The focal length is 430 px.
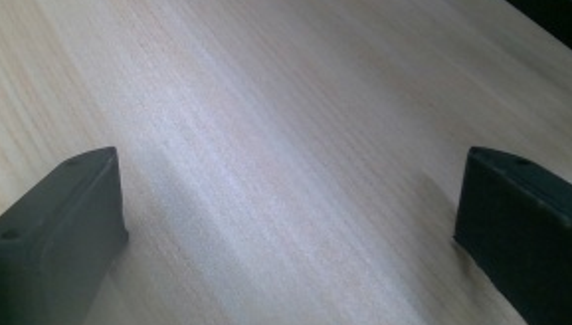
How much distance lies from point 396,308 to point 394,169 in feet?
0.111

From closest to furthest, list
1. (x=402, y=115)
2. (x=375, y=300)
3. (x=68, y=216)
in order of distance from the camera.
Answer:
(x=68, y=216)
(x=375, y=300)
(x=402, y=115)

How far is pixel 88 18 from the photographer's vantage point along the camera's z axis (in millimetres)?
130

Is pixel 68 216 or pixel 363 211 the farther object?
pixel 363 211

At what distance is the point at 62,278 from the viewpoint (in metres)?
0.063

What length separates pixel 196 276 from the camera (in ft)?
0.321

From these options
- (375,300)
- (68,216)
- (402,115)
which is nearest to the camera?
(68,216)

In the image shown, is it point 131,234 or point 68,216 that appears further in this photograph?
point 131,234

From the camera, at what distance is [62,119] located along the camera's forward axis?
0.114 meters

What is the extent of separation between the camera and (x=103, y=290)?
9.5 cm

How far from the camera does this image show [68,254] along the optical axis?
2.56 inches

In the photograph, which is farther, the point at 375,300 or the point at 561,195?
the point at 375,300

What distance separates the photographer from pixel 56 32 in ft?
0.417

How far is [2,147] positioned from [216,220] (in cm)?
6.2

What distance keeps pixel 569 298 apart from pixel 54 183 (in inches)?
3.24

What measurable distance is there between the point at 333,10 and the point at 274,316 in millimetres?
93

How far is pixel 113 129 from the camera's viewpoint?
11.3 cm

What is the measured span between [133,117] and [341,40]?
0.065 metres

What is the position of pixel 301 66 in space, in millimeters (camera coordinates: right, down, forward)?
(4, -28, 126)

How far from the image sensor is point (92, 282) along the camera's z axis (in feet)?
0.243

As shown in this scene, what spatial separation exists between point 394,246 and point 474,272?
1.8cm

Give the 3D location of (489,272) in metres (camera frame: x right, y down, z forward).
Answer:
(0.038, 0.020, 0.083)

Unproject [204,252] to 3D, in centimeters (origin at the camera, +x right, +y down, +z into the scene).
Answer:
(-1.9, 2.1, 10.0)
